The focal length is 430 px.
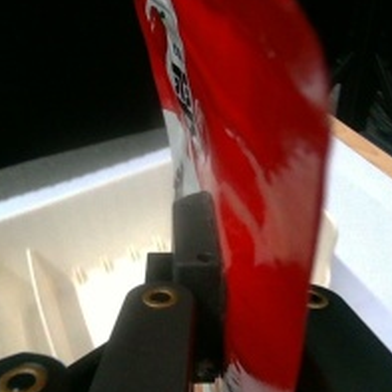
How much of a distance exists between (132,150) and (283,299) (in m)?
1.386

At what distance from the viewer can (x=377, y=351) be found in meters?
0.062

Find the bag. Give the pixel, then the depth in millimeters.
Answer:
[243,160], 61 millimeters

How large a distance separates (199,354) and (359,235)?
0.348 meters

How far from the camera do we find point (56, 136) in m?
1.277

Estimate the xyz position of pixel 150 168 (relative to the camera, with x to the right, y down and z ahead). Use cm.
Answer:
(-3.7, -2.2, 34.3)

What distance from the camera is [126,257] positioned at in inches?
15.00

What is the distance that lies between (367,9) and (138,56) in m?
0.683

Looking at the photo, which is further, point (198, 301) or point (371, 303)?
point (371, 303)

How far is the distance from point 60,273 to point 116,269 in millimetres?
49

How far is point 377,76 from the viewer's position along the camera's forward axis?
1.440 metres

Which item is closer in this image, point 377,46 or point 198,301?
point 198,301

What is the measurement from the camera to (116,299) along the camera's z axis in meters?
0.357

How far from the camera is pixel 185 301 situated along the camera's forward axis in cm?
7.2

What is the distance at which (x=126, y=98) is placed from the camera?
4.218 feet

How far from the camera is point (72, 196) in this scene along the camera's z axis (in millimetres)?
323

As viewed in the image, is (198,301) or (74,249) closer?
(198,301)

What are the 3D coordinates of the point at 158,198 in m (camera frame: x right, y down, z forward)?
(-0.032, 0.002, 0.362)
